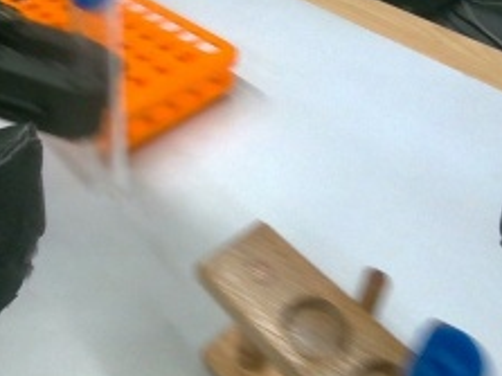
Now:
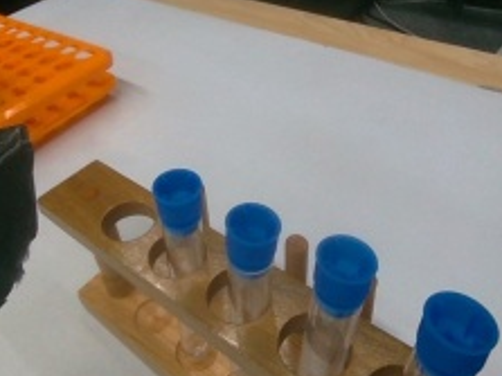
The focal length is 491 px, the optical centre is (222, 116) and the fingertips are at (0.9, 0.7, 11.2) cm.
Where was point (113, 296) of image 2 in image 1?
[244, 367]
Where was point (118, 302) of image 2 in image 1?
[247, 374]
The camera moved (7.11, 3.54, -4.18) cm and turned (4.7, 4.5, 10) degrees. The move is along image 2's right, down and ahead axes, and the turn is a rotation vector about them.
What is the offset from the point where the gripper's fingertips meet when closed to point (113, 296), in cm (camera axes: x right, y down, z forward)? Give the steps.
Same point in image 1: (244, 367)
Lens distortion: small
With the camera's turn undone = (244, 367) rotated by (-4.7, -4.5, -10) degrees = (254, 414)
Shift in x = 254 - 113 = 141 px
Pixels from centre = 254 - 222 = 32 px
Depth = (focal length * move right - pixels from centre * move ahead) / shift = (491 * 7.11 - 32 * (-4.18)) / 141 = (3491.01 - (-133.76)) / 141 = 3624.77 / 141 = 25.7 cm
Right of the camera = (x - centre x) * depth / focal length = (113 - 222) * 25.7 / 491 = -5.7 cm
Down from the camera = (y - centre y) * depth / focal length = (296 - 116) * 25.7 / 491 = 9.4 cm
Offset = (right, down, depth) - fingertips = (-5.7, 9.4, 25.7) - (0.9, 0.7, 11.2) = (-6.6, 8.7, 14.5) cm
Is that point where the fingertips would close? no
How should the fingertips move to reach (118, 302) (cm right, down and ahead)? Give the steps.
Same point in image 1: (247, 374)
Lens distortion: small
With the camera's turn undone = (247, 374) rotated by (-4.7, -4.5, -10) degrees = (259, 421)
Shift in x = 259 - 118 = 141 px
Pixels from centre = 259 - 222 = 37 px
Depth = (focal length * move right - pixels from centre * move ahead) / shift = (491 * 7.11 - 37 * (-4.18)) / 141 = (3491.01 - (-154.66)) / 141 = 3645.67 / 141 = 25.9 cm
Right of the camera = (x - centre x) * depth / focal length = (118 - 222) * 25.9 / 491 = -5.5 cm
Down from the camera = (y - centre y) * depth / focal length = (302 - 116) * 25.9 / 491 = 9.8 cm
Offset = (right, down, depth) - fingertips = (-5.5, 9.8, 25.9) - (0.9, 0.7, 11.2) = (-6.4, 9.1, 14.7) cm
Is that point where the fingertips would close? no
